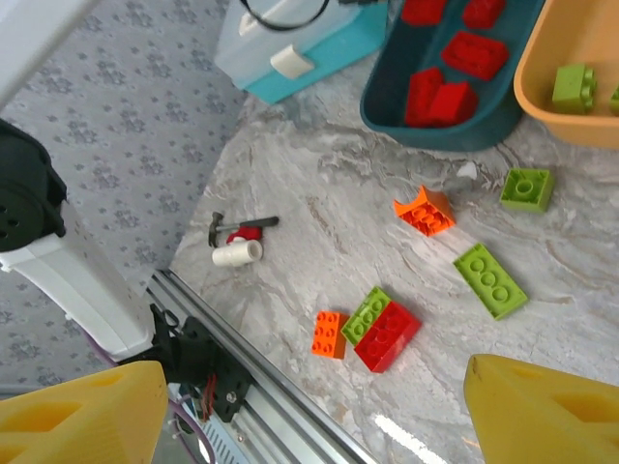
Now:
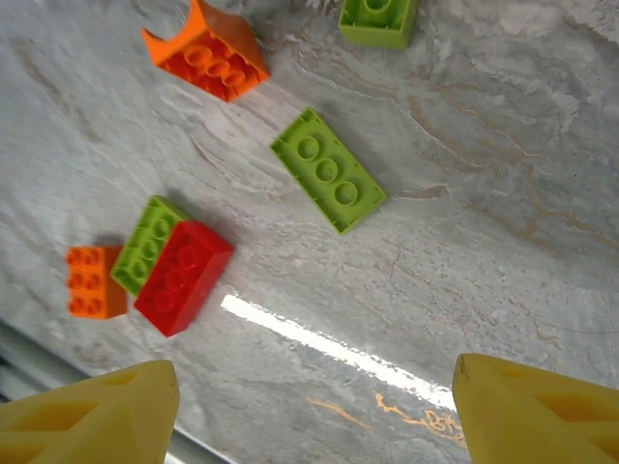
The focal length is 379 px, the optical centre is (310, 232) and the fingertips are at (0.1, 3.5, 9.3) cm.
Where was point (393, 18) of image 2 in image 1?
[535, 197]
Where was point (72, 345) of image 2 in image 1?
[302, 377]
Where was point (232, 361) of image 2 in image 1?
[410, 401]
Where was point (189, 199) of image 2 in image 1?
[395, 291]
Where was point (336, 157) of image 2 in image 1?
[494, 272]
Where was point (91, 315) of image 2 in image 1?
[325, 353]
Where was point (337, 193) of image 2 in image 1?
[493, 294]
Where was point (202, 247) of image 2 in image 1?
[403, 318]
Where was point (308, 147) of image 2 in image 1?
[476, 265]
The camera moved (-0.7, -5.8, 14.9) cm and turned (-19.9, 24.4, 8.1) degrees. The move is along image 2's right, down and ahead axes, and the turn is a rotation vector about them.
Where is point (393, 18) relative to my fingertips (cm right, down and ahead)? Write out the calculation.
Match in image 1: (535, 197)
Lens distortion: small
With the camera's turn undone = (535, 197) rotated by (19.9, -24.4, -8.1) degrees = (347, 48)
Shift in x = 347 - 393 = -46 px
Pixels from centre = 347 - 310 = 37 px
Depth = (focal length * move right - pixels from centre * move ahead) / shift = (379 * (-0.7) - 37 * 14.9) / (-46) = (-265.3 - 551.3) / (-46) = -816.6 / (-46) = 17.8 cm
Right of the camera = (x - centre x) * depth / focal length = (393 - 310) * 17.8 / 379 = 3.9 cm
Down from the camera = (y - centre y) * depth / focal length = (18 - 232) * 17.8 / 379 = -10.1 cm
Offset = (right, down, depth) - fingertips = (3.9, -10.1, 17.8) - (0.1, 3.5, 9.3) = (3.8, -13.6, 8.5) cm
Between the fingers? no
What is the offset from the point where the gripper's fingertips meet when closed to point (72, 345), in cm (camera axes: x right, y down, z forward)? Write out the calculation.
Match in image 1: (302, 377)
Lens distortion: small
With the camera's turn undone = (302, 377) rotated by (19.9, -24.4, -8.1) degrees = (147, 256)
Shift in y = 256 - 345 = -89 px
Pixels from centre = 256 - 232 = 24 px
Depth = (focal length * move down - pixels from centre * move ahead) / shift = (379 * (-5.8) - 24 * 14.9) / (-89) = (-2198.2 - 357.6) / (-89) = -2555.8 / (-89) = 28.7 cm
Right of the camera ≈ -18.3 cm
Down from the camera ≈ 8.7 cm
Offset = (right, down, depth) - fingertips = (-18.3, 8.7, 28.7) - (0.1, 3.5, 9.3) = (-18.4, 5.2, 19.4) cm
Between the fingers? no
